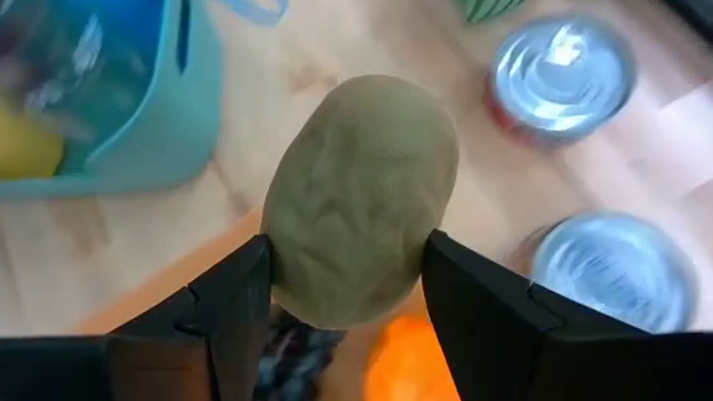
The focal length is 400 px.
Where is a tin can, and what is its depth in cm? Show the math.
Location: (563, 74)
Endpoints: (506, 130), (609, 27)
Apparent size = √((609 - 506)² + (130 - 27)²) = 146 px
Actual size ≈ 9.2 cm
Distance = focal length · actual size / apparent size = 400 · 9.2 / 146 = 25.2 cm
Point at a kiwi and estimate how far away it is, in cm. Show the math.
Location: (360, 190)
Endpoints: (307, 322), (405, 80)
Apparent size = √((405 - 307)² + (322 - 80)²) = 261 px
Actual size ≈ 7.2 cm
Distance = focal length · actual size / apparent size = 400 · 7.2 / 261 = 11.0 cm
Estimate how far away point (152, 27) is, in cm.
23.9
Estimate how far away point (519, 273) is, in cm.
26.3
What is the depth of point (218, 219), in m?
0.31
